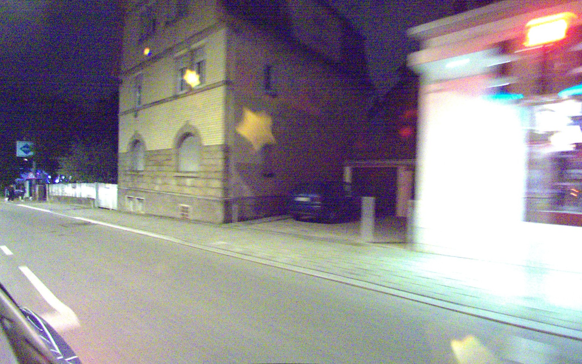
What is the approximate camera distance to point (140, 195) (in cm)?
1416

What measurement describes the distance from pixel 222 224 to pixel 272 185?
298cm

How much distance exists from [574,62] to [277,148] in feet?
30.7

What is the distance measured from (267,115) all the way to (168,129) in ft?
14.2

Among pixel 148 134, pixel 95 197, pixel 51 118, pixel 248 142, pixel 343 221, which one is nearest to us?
pixel 343 221

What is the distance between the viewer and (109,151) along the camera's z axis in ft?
74.2

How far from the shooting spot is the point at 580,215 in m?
4.33

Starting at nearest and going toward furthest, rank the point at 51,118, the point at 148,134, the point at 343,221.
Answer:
the point at 343,221, the point at 148,134, the point at 51,118

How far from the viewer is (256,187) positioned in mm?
11194

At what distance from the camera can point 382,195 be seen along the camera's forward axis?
13.0 metres

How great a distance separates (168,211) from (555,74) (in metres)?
12.2

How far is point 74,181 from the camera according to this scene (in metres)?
23.4

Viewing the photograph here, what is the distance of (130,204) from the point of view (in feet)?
50.5

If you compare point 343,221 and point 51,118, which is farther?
point 51,118

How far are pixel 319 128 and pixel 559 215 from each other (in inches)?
403

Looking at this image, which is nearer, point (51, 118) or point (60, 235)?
point (60, 235)

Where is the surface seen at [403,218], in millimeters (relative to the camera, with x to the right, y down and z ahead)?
(4244, 1329, 11015)

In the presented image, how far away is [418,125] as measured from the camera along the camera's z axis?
21924mm

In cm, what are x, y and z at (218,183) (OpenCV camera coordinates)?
(-228, 7, 1020)

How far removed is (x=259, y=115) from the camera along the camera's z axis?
1122 centimetres

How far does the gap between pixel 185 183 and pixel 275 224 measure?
14.4 feet

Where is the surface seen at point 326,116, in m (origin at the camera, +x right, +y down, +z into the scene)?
(1.88, -2.98, 14.39)
